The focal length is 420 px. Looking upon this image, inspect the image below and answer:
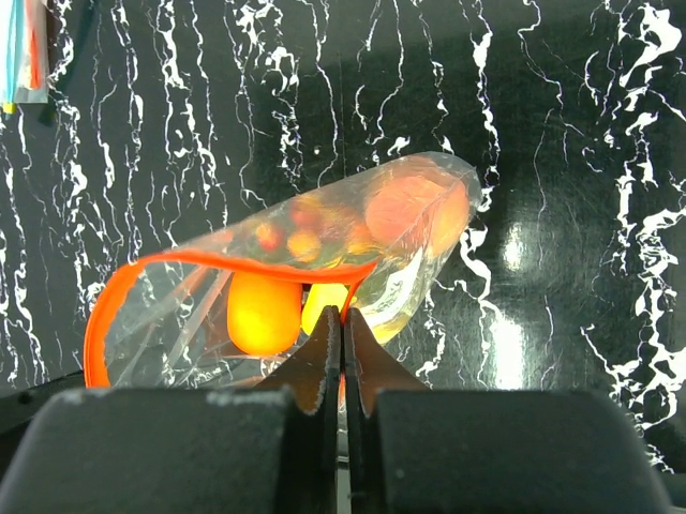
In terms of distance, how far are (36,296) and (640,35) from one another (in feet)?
2.39

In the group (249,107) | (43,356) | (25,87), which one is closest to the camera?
(249,107)

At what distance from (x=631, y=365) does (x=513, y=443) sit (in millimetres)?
390

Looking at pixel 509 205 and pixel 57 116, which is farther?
pixel 57 116

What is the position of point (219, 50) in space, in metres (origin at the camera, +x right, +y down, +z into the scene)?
(-0.133, -0.219, 0.431)

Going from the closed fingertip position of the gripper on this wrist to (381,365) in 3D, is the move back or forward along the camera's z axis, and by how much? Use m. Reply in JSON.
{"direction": "back", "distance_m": 0.059}

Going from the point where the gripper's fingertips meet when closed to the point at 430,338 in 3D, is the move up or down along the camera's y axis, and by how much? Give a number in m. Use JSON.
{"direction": "down", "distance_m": 0.054}

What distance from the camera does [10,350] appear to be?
0.60 meters

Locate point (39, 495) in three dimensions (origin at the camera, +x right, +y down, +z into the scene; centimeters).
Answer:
(-2.2, 1.6, 2.9)

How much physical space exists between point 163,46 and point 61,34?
0.15m

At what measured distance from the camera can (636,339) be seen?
1.114 ft

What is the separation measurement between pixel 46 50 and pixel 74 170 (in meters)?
0.15

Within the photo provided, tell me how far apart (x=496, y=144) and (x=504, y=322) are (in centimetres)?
15.6

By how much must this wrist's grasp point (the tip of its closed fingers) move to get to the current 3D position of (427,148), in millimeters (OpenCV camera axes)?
(73, -121, 226)

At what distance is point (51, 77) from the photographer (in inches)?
20.14

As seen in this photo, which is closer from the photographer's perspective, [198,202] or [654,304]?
[654,304]

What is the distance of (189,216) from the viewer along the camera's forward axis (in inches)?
18.48

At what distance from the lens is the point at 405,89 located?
1.229 ft

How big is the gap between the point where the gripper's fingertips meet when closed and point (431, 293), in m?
0.25

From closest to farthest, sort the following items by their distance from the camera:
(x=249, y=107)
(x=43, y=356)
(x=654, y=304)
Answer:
(x=654, y=304) → (x=249, y=107) → (x=43, y=356)

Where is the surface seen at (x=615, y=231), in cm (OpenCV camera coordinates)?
(21.6, -2.4, 33.4)

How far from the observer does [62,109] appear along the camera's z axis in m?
0.51

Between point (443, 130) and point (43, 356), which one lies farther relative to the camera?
point (43, 356)

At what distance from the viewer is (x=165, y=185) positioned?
1.557 ft

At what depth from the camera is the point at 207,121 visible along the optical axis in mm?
446

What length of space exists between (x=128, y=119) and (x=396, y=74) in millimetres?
315

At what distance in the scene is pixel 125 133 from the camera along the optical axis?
485 mm
